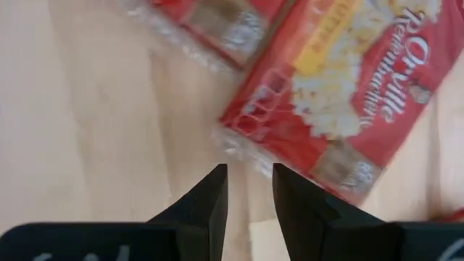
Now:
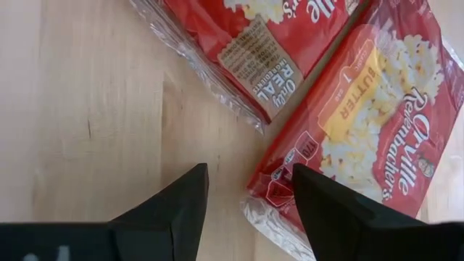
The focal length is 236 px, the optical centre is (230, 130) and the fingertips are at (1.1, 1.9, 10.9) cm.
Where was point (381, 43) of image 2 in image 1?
out of view
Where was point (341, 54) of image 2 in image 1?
out of view
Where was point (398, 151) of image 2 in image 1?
[383, 80]
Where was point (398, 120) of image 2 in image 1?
[382, 47]
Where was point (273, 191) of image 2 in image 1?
[243, 122]
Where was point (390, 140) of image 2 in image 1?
[373, 68]
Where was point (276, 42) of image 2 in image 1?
out of view
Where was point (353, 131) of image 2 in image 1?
[327, 64]
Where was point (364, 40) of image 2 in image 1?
out of view
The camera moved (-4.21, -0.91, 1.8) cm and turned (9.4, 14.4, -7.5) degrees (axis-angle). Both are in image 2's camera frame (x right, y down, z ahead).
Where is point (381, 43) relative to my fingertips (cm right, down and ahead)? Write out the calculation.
Match in image 1: out of view, so can't triangulate
Depth by eye ~ 13.3 cm
Right of the camera = (x - centre x) * depth / focal length = (381 - 230) * 13.3 / 236 = 8.5 cm
Down from the camera = (y - centre y) * depth / focal length = (43 - 130) * 13.3 / 236 = -4.9 cm
Offset = (right, down, depth) - fingertips = (8.5, -4.9, 13.3) - (1.1, 1.9, 10.9) = (7.4, -6.8, 2.4) cm
Between the fingers? no
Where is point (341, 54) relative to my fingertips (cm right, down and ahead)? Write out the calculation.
Match in image 1: out of view, so can't triangulate
Depth by eye ~ 12.3 cm
Right of the camera ~ 5.9 cm
Down from the camera ~ -4.1 cm
Offset = (right, down, depth) - fingertips = (5.9, -4.1, 12.3) - (1.1, 1.9, 10.9) = (4.8, -6.0, 1.4) cm
Between the fingers? no
